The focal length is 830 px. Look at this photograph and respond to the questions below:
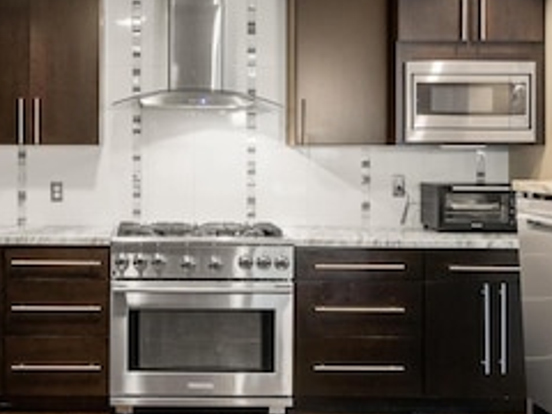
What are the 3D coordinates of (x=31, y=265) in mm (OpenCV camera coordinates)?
(-1208, 291, 3972)

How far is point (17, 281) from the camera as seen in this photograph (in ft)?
13.0

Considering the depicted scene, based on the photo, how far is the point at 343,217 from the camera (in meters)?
4.82

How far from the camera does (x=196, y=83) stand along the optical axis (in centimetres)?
443

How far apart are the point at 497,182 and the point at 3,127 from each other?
9.01 feet

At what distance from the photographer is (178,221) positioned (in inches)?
184

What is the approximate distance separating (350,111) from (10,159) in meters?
1.90

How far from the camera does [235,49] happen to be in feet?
15.3

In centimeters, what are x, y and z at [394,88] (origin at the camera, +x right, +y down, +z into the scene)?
(59, -62, 444)

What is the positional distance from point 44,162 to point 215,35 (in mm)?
1194

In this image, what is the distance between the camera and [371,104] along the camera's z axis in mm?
4515

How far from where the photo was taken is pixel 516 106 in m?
4.48

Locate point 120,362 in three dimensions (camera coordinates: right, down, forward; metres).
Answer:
(-0.77, 0.76, 4.04)

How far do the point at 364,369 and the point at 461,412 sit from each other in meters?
0.54

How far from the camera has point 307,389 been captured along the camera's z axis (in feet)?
13.8

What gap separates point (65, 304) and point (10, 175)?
0.96m

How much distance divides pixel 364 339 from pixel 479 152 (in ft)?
4.42

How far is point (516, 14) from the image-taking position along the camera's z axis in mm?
4462
